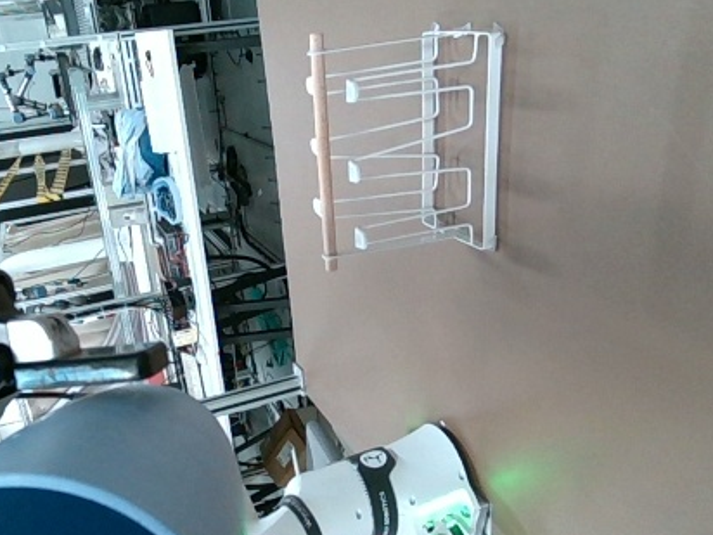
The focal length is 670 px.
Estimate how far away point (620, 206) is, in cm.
57.4
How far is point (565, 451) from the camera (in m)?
0.720
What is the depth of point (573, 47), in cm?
58.3
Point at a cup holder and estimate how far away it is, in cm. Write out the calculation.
Position in the image: (419, 135)
Edges: (404, 38), (413, 244)
Size in the image = sqrt((413 - 404)**2 + (244 - 38)**2) = 206 px
Real size ~ 25.7 cm
Depth = focal length * real size / size in the image = 670 * 25.7 / 206 = 83.6 cm
